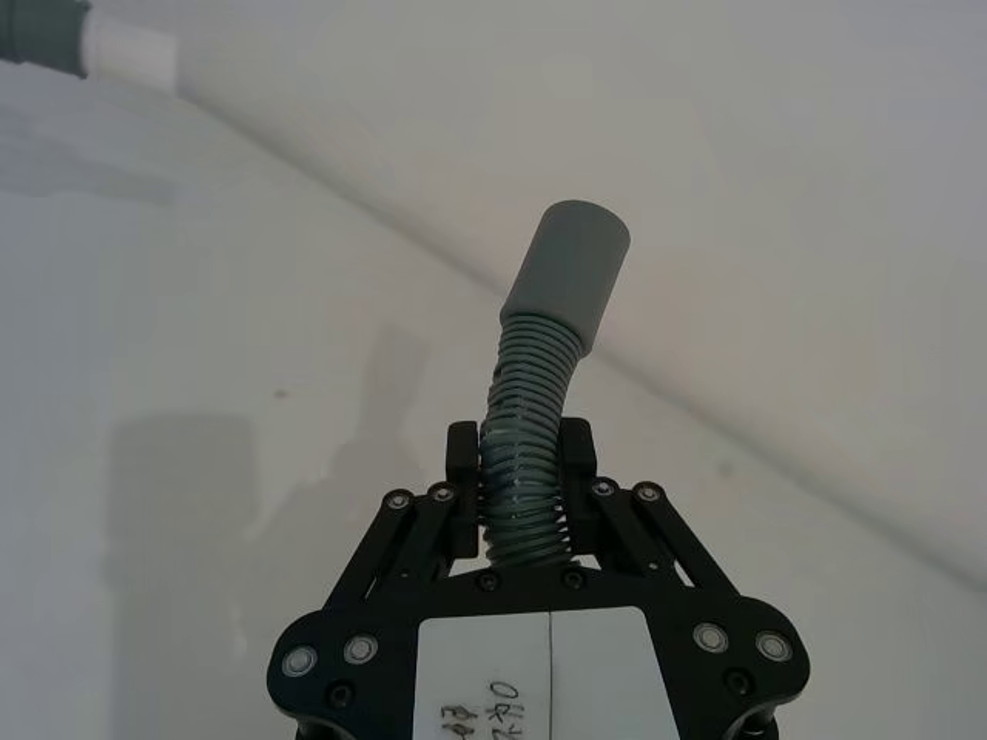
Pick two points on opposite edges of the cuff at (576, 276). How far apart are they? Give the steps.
Actual size ~ 2.7 cm
Edge pixels: (527, 255), (611, 291)
Apparent size = sqrt((611 - 527)**2 + (291 - 255)**2) = 91 px
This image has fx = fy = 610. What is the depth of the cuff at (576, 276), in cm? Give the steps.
Distance = focal length * actual size / apparent size = 610 * 2.7 / 91 = 18.1 cm
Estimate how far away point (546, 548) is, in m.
0.15
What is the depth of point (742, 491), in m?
0.37
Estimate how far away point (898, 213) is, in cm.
29.7
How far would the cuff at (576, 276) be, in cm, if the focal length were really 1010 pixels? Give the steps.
Distance = focal length * actual size / apparent size = 1010 * 2.7 / 91 = 30.0 cm
